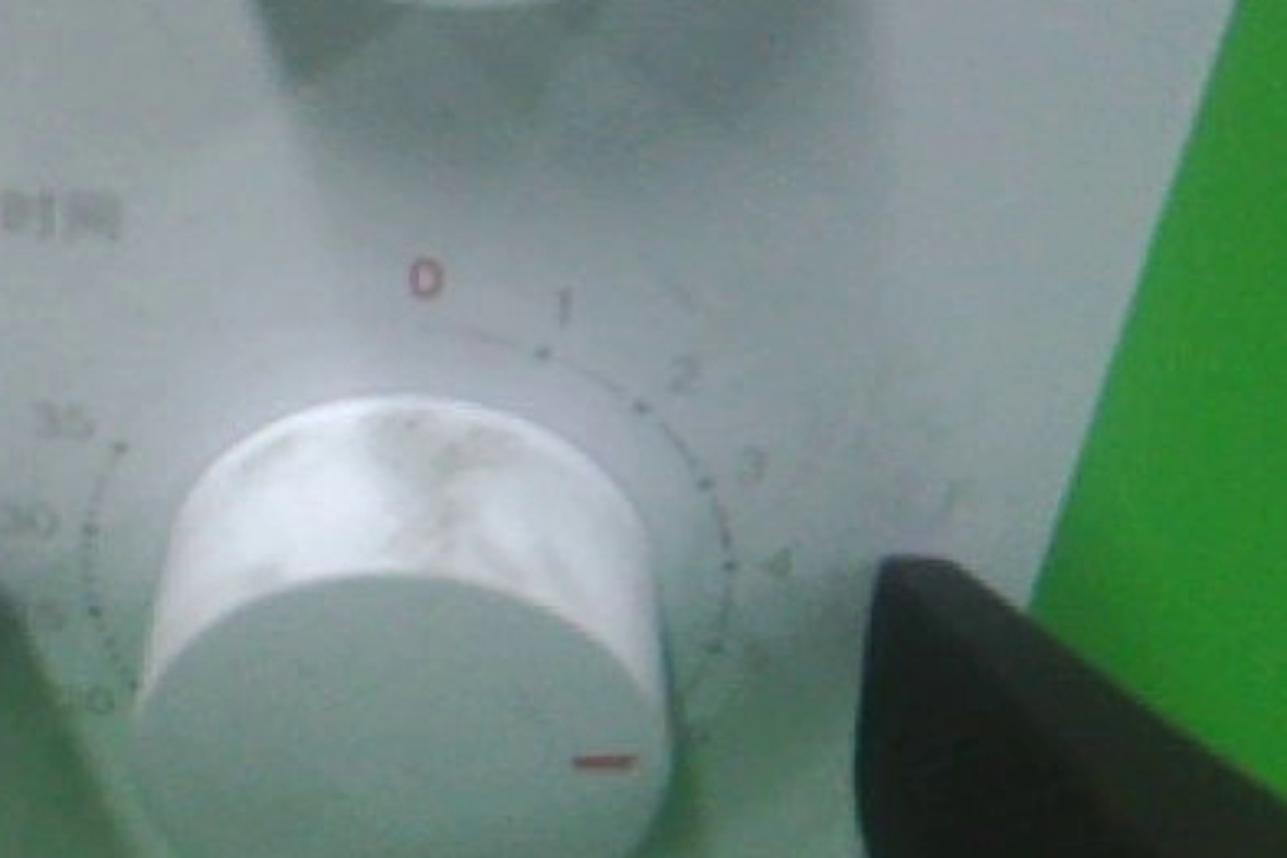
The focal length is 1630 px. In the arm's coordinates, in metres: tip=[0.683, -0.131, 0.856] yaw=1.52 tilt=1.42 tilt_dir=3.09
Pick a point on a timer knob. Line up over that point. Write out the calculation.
Timer knob: at (404, 653)
Spot straight below the gripper: (432, 655)
Offset right in the image ≈ -0.003 m
Offset up in the image ≈ -0.009 m
Image right, in the arm's axes = (cos(yaw), sin(yaw)) = (cos(1.52), sin(1.52)) = (0.051, 0.999)
Image up, in the arm's axes = (-sin(yaw), cos(yaw)) = (-0.999, 0.051)
Move = offset right × image right + offset up × image up = -0.003 × (0.051, 0.999) + (-0.009) × (-0.999, 0.051) = (0.009, -0.003) m
New position = tip + move = (0.683, -0.131) + (0.009, -0.003) = (0.692, -0.134) m
Length of the move = √(0.009² + (-0.003)²) = 0.009 m
Already lined up (within 0.02 m)? 0.009 < 0.02, so yes
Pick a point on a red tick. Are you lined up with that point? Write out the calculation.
Red tick: at (610, 761)
Spot straight below the gripper: (432, 655)
Offset right in the image ≈ 0.011 m
Offset up in the image ≈ -0.009 m
Image right, in the arm's axes = (cos(yaw), sin(yaw)) = (cos(1.52), sin(1.52)) = (0.051, 0.999)
Image up, in the arm's axes = (-sin(yaw), cos(yaw)) = (-0.999, 0.051)
Move = offset right × image right + offset up × image up = 0.011 × (0.051, 0.999) + (-0.009) × (-0.999, 0.051) = (0.010, 0.011) m
New position = tip + move = (0.683, -0.131) + (0.010, 0.011) = (0.693, -0.120) m
Length of the move = √(0.010² + 0.011²) = 0.015 m
Lined up (within 0.02 m)? 0.015 < 0.02, so yes
